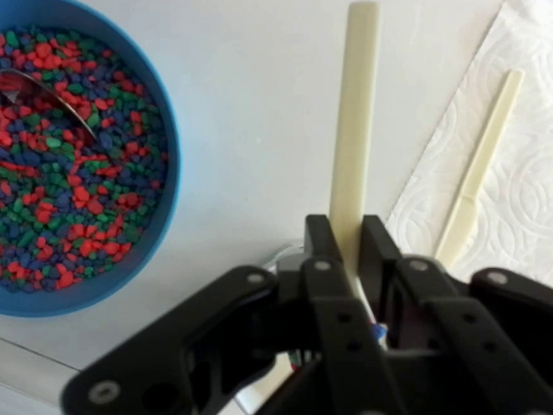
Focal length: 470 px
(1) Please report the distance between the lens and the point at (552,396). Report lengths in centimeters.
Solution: Looks like 7.7 cm.
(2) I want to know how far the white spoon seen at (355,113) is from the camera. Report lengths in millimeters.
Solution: Around 152 mm.
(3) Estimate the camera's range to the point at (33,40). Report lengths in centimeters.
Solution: Roughly 26.2 cm from the viewpoint.
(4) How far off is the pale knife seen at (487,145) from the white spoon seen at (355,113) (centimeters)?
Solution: Around 18.7 cm, point to point.
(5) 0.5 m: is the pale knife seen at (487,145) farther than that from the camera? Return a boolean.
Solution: false
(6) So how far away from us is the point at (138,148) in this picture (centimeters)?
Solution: Close to 27.5 cm.
